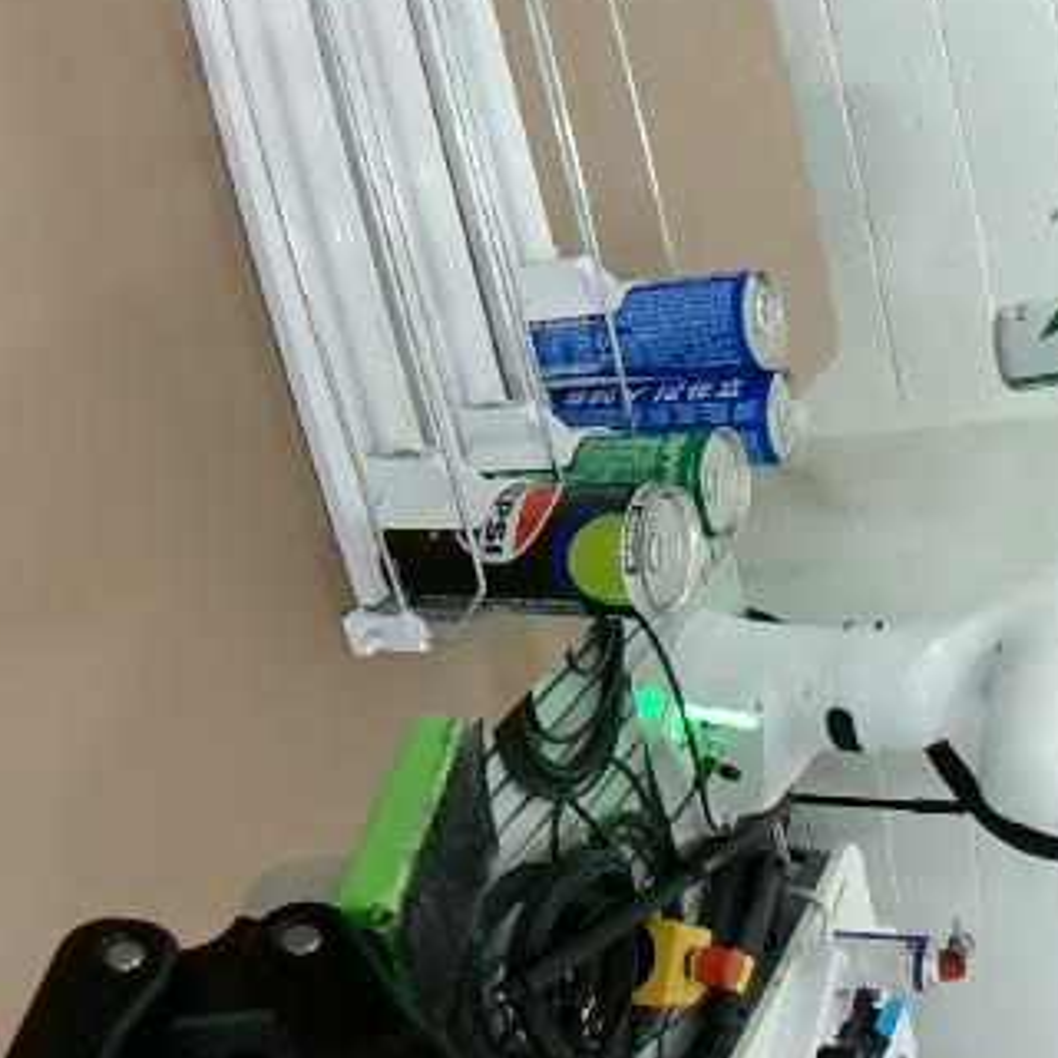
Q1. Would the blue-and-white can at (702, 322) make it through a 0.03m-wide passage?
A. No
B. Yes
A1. A.

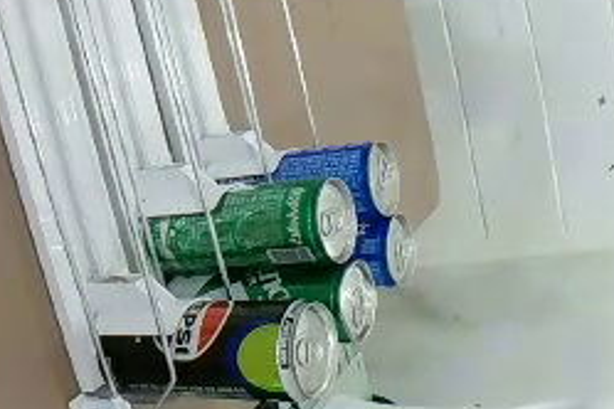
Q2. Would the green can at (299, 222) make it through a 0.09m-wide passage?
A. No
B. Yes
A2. B.

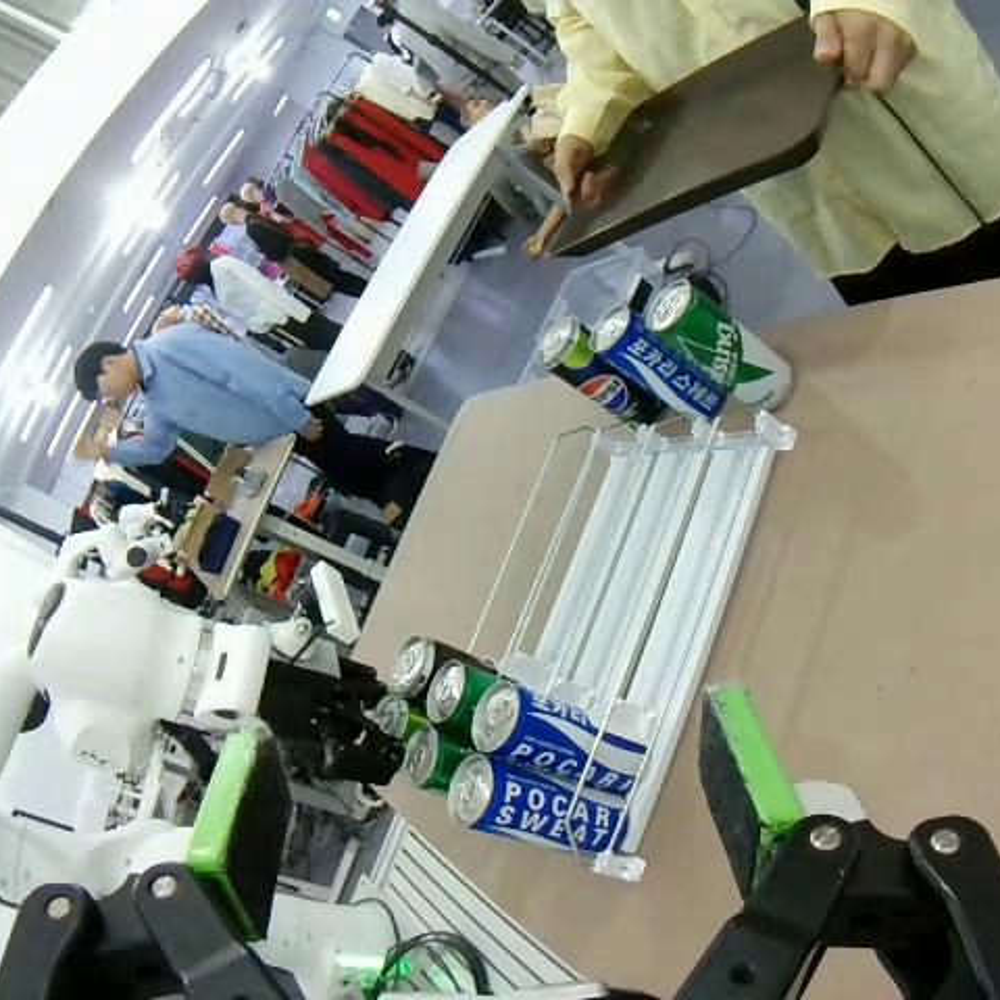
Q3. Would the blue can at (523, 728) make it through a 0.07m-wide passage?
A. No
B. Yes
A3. B.

